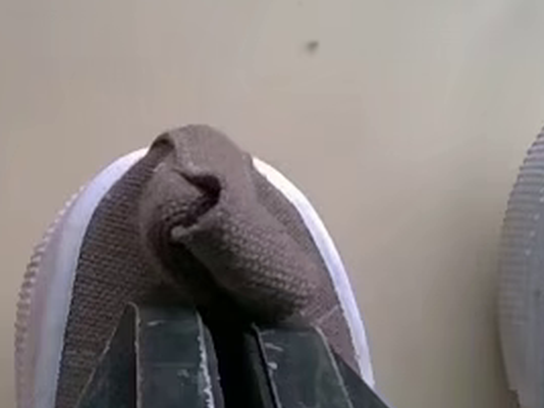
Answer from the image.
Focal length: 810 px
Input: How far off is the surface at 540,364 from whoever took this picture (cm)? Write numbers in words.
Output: fourteen centimetres
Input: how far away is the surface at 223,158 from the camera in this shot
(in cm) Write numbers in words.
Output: nine centimetres
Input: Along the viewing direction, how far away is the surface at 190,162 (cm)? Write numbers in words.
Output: nine centimetres
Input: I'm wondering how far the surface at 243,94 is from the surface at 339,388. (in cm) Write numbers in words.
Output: nine centimetres
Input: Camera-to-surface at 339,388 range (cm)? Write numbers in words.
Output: eight centimetres
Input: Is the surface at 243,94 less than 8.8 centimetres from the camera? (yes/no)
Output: no
